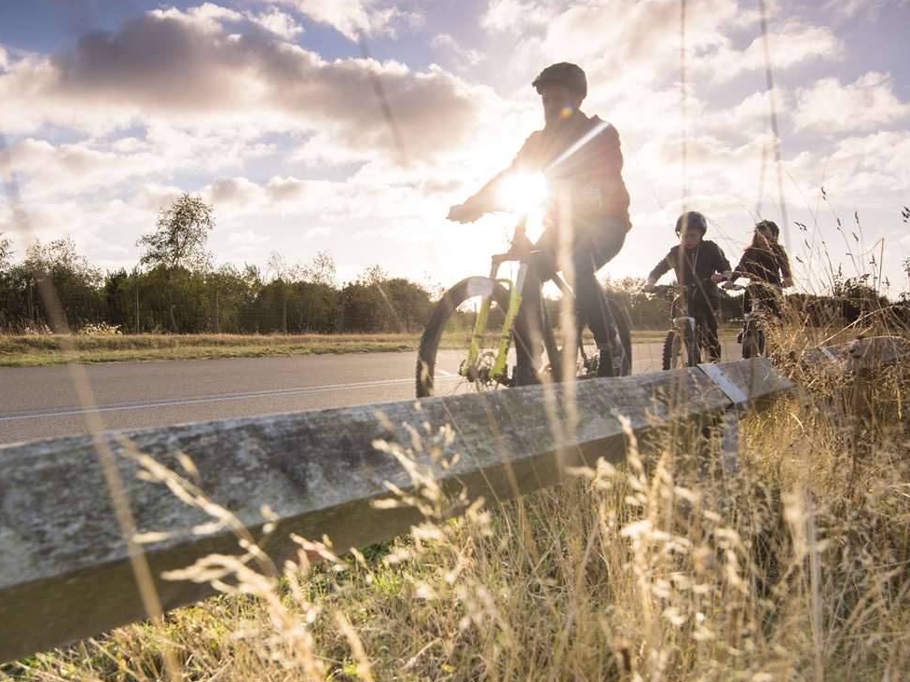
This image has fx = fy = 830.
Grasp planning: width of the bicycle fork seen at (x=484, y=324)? That'd be about 0.19 m.
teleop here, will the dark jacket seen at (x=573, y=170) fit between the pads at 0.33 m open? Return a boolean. false
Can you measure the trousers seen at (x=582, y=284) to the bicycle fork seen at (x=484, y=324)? It comes to 0.54 m.
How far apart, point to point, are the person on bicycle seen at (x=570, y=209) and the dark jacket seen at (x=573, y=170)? ~0.25 m
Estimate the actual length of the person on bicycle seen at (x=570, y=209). Somewhere around 1.69 m.
